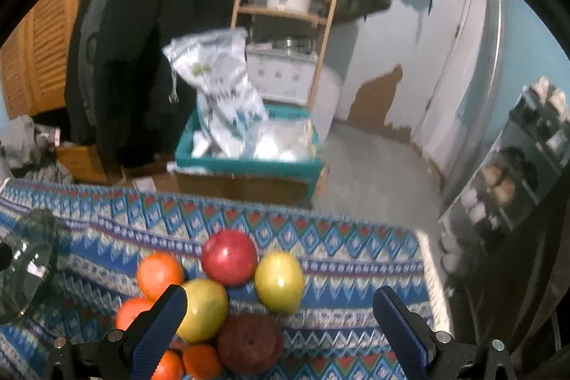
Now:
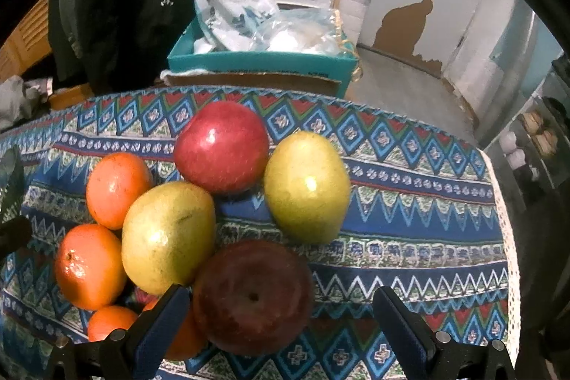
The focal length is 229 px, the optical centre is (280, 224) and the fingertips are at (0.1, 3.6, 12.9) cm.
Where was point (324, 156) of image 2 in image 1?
[288, 267]
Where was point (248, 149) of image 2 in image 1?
[246, 263]
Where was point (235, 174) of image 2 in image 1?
[239, 277]
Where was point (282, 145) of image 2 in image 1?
[264, 259]
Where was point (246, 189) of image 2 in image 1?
[244, 283]
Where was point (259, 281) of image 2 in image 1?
[254, 334]
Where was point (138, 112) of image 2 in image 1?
[162, 214]
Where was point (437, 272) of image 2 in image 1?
[369, 328]
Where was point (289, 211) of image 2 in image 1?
[268, 297]
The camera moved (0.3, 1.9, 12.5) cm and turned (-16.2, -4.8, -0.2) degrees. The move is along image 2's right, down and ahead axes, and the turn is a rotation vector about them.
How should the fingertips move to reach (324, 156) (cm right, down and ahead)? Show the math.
Match in image 1: (288, 267)
Lens distortion: too large to triangulate
Depth: about 14.1 cm
Right of the camera: about 2.8 cm
Down from the camera: about -4.4 cm
Offset = (right, down, depth) - fingertips = (2.8, -4.4, 14.1) - (0.1, 3.6, 12.9) = (2.7, -8.0, 1.2) cm
Would closing now pinch that exact spot? no
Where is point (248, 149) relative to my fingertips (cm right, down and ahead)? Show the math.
Match in image 1: (246, 263)
Lens distortion: too large to triangulate
Depth: about 14.3 cm
Right of the camera: about -2.1 cm
Down from the camera: about -4.9 cm
Offset = (right, down, depth) - fingertips = (-2.1, -4.9, 14.3) - (0.1, 3.6, 12.9) = (-2.2, -8.5, 1.4) cm
Would closing now pinch that exact spot? no
